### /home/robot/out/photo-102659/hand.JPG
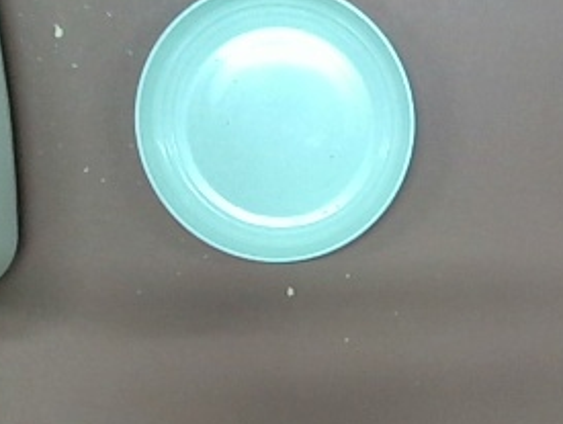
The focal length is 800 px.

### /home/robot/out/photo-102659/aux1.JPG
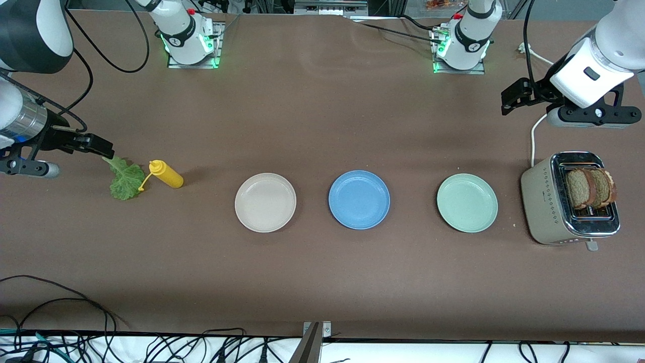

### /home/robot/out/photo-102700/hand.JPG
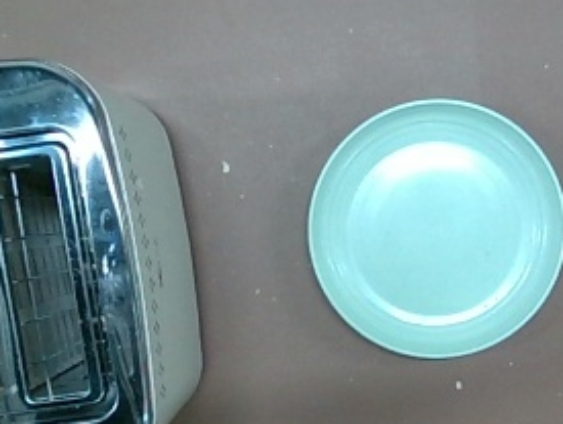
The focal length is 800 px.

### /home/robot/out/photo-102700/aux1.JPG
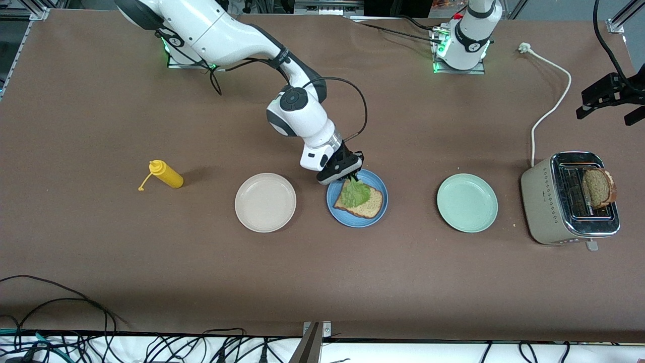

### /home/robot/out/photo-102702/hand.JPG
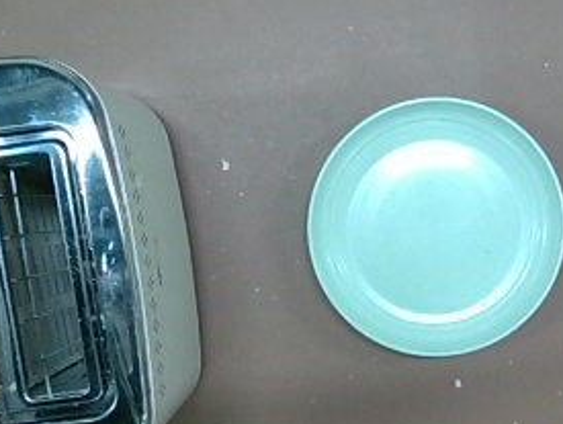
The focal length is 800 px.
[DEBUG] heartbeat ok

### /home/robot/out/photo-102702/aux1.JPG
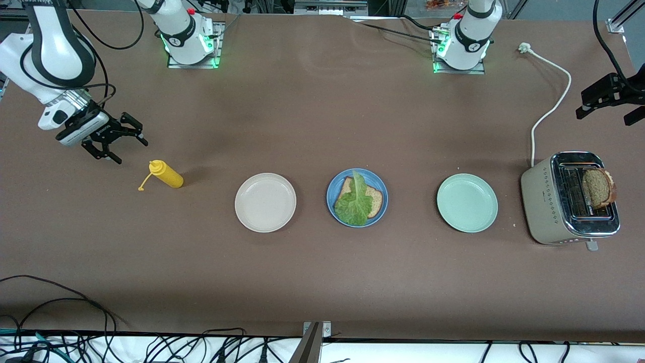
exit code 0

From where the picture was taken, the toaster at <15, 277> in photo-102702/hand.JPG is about 465 mm away.
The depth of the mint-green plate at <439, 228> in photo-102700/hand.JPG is 615 mm.
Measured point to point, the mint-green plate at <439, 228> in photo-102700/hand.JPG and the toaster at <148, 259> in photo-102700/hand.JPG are 238 mm apart.
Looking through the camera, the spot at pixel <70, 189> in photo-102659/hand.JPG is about 618 mm away.
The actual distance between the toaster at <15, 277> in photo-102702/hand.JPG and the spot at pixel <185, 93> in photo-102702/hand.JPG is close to 227 mm.
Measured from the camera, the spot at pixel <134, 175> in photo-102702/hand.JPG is 493 mm away.
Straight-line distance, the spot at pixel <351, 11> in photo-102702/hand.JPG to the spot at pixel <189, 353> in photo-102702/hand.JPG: 288 mm.
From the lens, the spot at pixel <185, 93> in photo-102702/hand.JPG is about 635 mm away.
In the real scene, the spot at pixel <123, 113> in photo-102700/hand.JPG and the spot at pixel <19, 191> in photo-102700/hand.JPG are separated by 80 mm, point to point.
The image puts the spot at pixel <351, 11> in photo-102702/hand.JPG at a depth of 624 mm.
